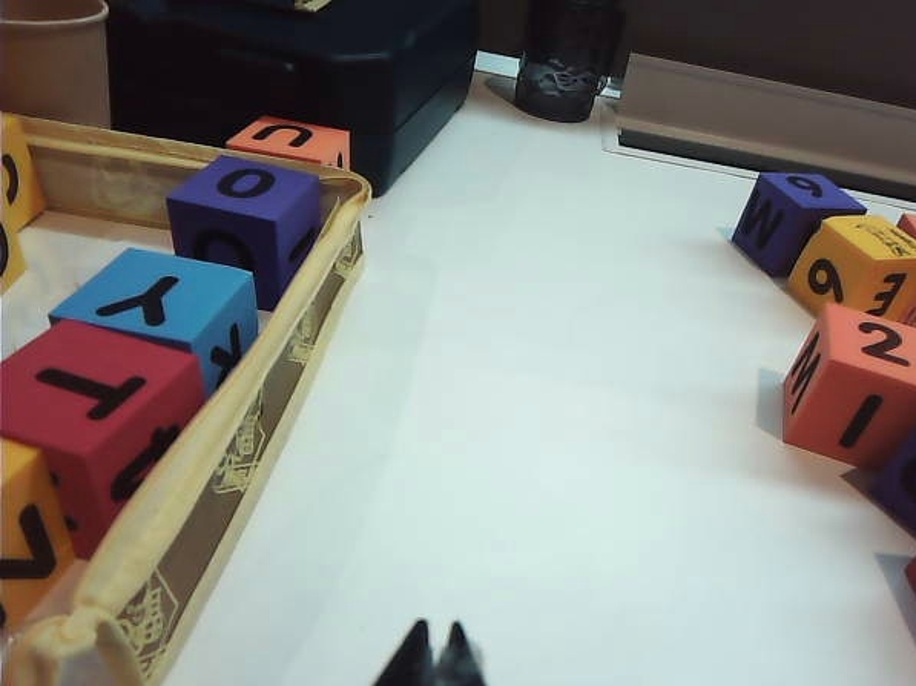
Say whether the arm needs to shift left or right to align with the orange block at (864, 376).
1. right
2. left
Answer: 1
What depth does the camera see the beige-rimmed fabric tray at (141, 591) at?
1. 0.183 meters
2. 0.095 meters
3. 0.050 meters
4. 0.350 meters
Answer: 1
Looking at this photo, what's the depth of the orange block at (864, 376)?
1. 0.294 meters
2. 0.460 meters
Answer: 1
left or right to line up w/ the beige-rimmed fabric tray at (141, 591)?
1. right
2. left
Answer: 2
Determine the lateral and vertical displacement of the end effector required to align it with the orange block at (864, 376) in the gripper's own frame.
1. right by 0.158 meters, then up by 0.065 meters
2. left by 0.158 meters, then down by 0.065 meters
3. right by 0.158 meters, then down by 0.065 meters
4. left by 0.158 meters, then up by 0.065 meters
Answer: 3
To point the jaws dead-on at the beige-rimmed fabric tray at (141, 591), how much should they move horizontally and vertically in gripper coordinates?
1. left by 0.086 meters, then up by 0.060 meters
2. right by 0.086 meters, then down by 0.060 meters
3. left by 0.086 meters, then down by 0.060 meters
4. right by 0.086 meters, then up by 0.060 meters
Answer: 3
